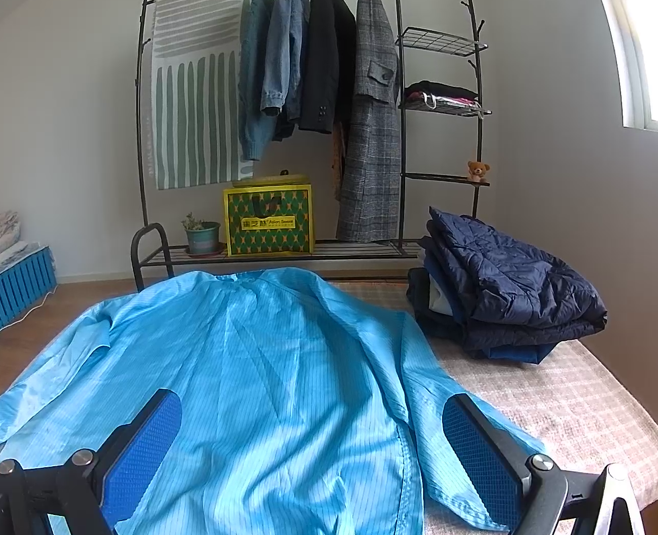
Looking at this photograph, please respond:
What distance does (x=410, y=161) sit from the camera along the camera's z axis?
150.8 centimetres

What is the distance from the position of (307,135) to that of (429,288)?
1.02 m

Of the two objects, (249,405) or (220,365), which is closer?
(249,405)

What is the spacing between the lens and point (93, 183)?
149.9cm

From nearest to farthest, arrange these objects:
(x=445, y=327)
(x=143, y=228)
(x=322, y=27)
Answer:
(x=445, y=327), (x=322, y=27), (x=143, y=228)

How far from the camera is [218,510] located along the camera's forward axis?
211 millimetres

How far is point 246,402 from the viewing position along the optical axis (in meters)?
0.38

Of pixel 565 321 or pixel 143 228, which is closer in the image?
pixel 565 321

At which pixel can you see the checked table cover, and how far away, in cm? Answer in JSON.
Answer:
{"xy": [564, 405], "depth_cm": 34.7}

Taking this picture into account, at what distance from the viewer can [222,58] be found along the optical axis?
1.00m

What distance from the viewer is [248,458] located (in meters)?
0.28

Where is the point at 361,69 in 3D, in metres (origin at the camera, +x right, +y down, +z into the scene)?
(0.110, -0.625, 0.851)

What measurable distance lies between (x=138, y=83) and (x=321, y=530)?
1548 millimetres

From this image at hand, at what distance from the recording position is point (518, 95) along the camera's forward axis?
1248 mm

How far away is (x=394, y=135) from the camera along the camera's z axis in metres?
1.05

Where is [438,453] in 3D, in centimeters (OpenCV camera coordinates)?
(11.7, 18.8, 27.2)

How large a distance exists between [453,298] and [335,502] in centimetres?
35.3

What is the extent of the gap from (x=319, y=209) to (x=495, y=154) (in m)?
1.06
